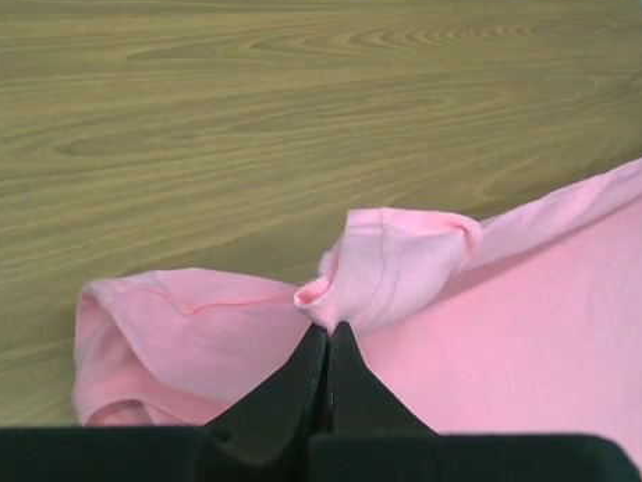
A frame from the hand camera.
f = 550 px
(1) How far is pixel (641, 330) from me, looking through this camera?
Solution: Looks like 44.3 centimeters.
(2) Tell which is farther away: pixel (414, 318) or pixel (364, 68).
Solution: Pixel (364, 68).
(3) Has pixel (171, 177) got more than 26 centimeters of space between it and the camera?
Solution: Yes
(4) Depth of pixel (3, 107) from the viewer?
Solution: 35.1 centimeters from the camera.
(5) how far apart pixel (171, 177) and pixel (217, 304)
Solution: About 9.9 centimeters apart.
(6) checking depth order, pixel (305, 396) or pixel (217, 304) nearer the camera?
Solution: Pixel (305, 396) sits closer.
